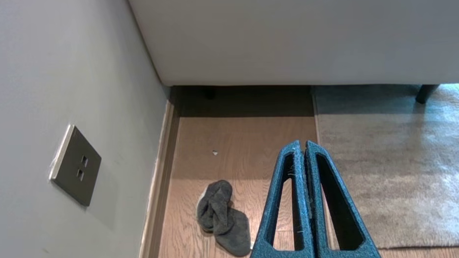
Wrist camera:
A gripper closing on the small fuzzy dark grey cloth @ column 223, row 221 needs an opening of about 99 millimetres.
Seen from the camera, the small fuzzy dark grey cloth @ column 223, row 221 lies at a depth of 717 millimetres.
